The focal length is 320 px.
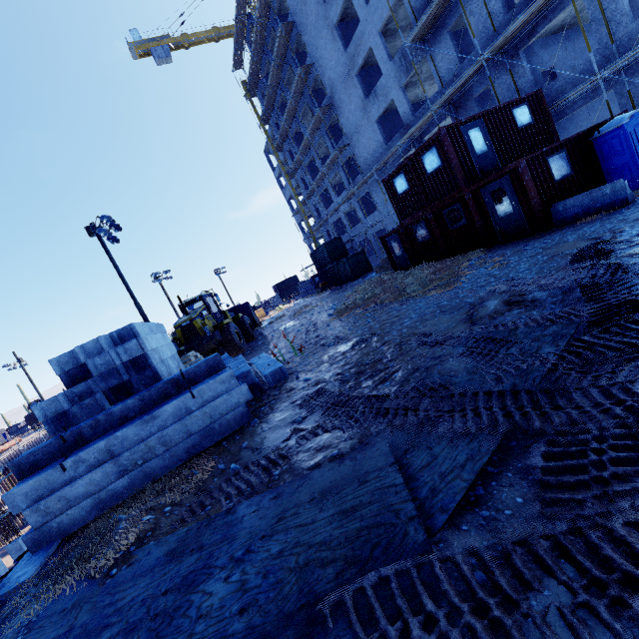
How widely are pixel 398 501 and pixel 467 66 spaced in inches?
944

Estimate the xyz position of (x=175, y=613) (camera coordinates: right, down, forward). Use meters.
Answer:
(-1.23, 2.50, 2.72)

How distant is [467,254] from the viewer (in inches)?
559

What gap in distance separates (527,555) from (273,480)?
2.96 m

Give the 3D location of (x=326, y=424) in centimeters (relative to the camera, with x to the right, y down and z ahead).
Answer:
(12, 163, 495)

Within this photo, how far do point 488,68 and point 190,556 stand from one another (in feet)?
79.4

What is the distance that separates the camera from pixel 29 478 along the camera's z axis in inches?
217

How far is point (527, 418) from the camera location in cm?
306

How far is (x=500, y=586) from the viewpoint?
72.7 inches

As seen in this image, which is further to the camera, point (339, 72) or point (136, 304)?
point (339, 72)

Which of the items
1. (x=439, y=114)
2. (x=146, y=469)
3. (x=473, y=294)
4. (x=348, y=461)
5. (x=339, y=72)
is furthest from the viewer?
(x=339, y=72)

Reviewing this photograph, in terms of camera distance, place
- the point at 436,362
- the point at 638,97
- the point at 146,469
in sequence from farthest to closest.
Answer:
the point at 638,97, the point at 146,469, the point at 436,362

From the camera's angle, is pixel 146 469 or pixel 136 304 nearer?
pixel 146 469

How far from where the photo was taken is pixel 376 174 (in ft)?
97.4

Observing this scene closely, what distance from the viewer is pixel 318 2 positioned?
2644 centimetres

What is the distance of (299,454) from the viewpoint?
4.37 m

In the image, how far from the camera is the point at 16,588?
14.8 ft

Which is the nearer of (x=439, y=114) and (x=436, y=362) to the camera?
(x=436, y=362)

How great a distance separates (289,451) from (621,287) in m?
5.55

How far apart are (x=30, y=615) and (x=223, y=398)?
3629 mm

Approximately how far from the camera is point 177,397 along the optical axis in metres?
6.41

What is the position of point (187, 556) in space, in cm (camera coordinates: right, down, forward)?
(-139, 250, 337)

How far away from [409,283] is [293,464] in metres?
11.3
